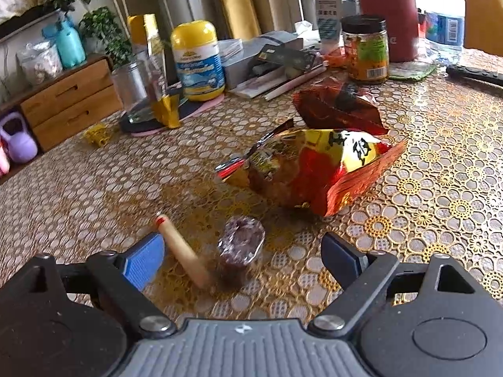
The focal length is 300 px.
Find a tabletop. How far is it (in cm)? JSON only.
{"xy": [464, 155], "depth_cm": 20.7}
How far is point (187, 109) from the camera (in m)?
0.39
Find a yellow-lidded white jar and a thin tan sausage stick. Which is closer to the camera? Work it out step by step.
Yellow-lidded white jar: pixel (198, 60), depth ≈ 36.0 cm
Thin tan sausage stick: pixel (183, 250), depth ≈ 18.4 cm
Depths: 18.4 < 36.0
Closer: thin tan sausage stick
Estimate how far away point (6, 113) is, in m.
1.10
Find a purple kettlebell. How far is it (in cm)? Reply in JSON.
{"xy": [16, 143], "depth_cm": 113.7}
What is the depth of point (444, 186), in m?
0.19
